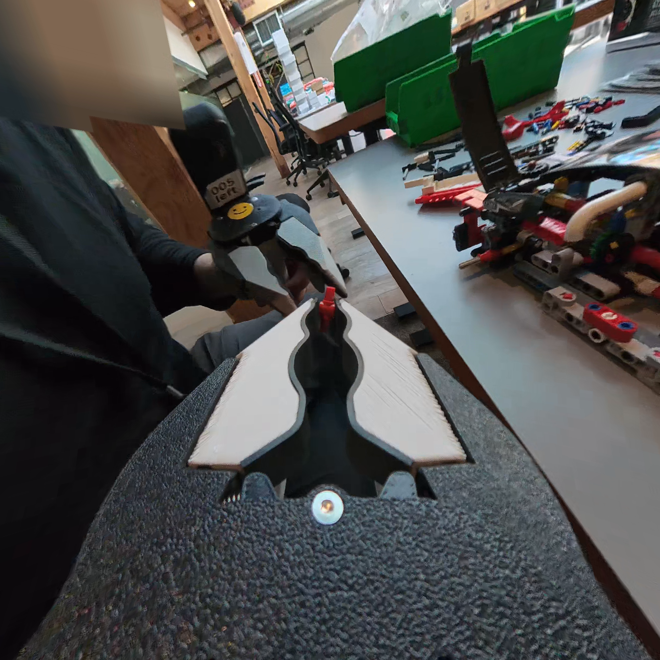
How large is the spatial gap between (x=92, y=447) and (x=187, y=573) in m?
0.20

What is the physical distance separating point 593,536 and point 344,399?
1.248ft

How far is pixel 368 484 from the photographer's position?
0.36 meters

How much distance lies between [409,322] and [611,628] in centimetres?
119.4

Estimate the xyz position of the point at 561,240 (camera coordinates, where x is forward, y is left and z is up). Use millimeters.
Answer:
(148, -124, 48)

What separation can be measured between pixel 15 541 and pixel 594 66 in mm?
963

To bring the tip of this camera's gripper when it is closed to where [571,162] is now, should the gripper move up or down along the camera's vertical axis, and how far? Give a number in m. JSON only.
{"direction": "up", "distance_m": 0.087}

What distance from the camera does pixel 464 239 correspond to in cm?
22.7

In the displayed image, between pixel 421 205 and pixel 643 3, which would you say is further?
pixel 643 3

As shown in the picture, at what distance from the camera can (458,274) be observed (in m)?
0.23

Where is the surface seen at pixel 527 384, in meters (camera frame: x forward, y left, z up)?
(0.145, -0.103, -0.029)

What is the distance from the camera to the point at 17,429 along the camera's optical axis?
0.492ft

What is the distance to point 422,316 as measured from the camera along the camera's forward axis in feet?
0.79

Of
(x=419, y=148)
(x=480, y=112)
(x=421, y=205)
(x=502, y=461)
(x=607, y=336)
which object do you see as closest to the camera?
(x=502, y=461)

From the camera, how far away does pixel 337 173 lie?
0.63 m

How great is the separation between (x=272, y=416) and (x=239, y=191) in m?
0.26

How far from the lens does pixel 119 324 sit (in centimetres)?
24.0

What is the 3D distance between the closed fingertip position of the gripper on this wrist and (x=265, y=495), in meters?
0.11

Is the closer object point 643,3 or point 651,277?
point 651,277

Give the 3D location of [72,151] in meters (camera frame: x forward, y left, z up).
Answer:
(0.263, 0.245, 0.170)

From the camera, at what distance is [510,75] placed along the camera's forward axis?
48.9 centimetres

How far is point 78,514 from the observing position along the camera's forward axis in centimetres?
17.6

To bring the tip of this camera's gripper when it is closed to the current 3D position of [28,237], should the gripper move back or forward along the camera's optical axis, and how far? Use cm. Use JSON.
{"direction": "forward", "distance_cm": 3.8}

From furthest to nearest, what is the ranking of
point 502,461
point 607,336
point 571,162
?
point 571,162, point 607,336, point 502,461

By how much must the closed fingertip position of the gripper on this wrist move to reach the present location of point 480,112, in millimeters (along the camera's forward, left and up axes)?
(38, -104, 136)

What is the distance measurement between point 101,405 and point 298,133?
11.181 ft
